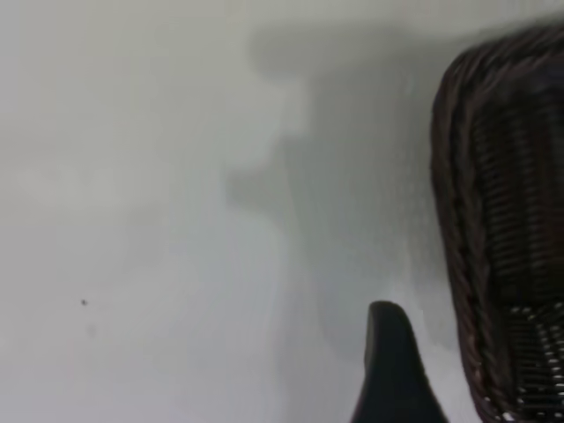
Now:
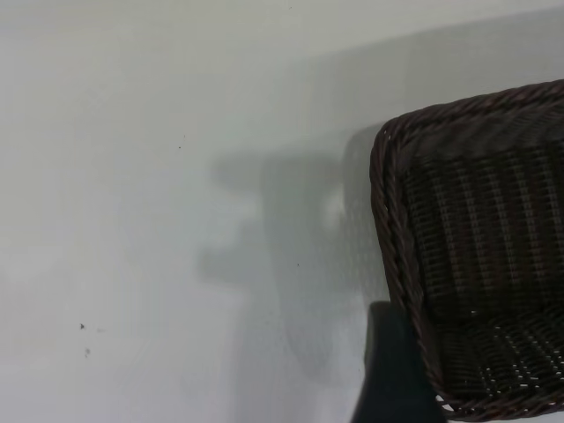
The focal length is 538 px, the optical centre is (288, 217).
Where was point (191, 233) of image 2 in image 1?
[201, 194]
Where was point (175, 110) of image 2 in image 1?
[174, 35]
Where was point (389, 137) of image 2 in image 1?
[463, 77]
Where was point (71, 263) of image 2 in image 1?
[62, 229]
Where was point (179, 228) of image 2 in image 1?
[186, 187]
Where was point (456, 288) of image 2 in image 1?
[534, 263]
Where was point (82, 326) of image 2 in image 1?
[83, 303]
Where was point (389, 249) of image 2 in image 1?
[457, 235]
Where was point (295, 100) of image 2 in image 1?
[329, 18]
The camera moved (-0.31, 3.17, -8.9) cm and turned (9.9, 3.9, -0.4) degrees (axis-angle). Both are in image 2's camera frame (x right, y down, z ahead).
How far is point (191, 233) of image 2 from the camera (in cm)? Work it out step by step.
In image 1: (201, 194)
Lens distortion: small
Without the rotation = (201, 194) rotated by (-9.9, -3.9, 0.4) degrees = (162, 287)
Parallax in y = 287 − 233 = 54 px
Pixels from centre = 287 − 217 = 70 px
Depth = (focal length × move down − pixels from centre × move ahead) / parallax = (538 × 3.17 − 70 × (-8.9)) / 54 = (1705.46 − (-623)) / 54 = 2328.46 / 54 = 43.1 cm
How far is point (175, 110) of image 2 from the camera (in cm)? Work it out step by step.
In image 1: (174, 35)
Lens distortion: small
Without the rotation = (174, 35) rotated by (-9.9, -3.9, 0.4) degrees = (142, 131)
Parallax in x = 142 − 175 = -33 px
Pixels from centre = 142 − 288 = -146 px
Depth = (focal length × move right − pixels from centre × move ahead) / parallax = (538 × (-0.31) − (-146) × (-8.9)) / (-33) = (-166.78 − 1299.4) / (-33) = -1466.18 / (-33) = 44.4 cm
